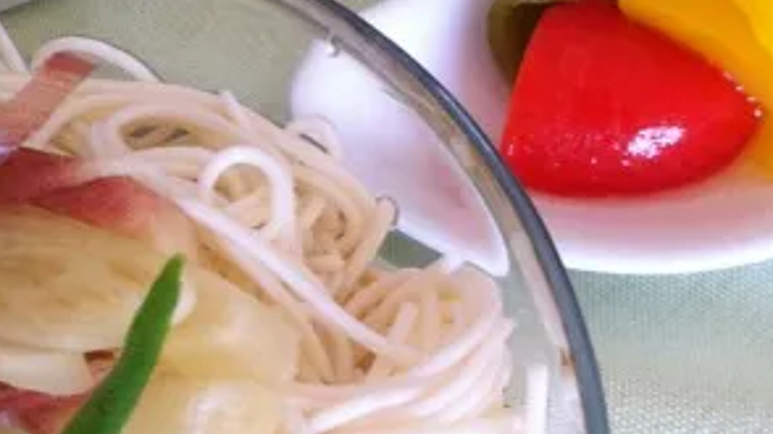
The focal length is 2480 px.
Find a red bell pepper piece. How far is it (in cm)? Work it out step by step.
Location: (619, 109)
Opposite edges: (511, 93), (755, 127)
Size in pixels = √((755 − 511)² + (127 − 93)²) = 246 px
Real size ≈ 3.6 cm
Depth = focal length × real size / size in pixels = 2480 × 3.6 / 246 = 36.3 cm
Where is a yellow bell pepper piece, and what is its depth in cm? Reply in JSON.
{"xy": [698, 11], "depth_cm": 35.6}
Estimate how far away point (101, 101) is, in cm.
34.1
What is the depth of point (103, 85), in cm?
34.5
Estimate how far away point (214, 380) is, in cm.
29.1
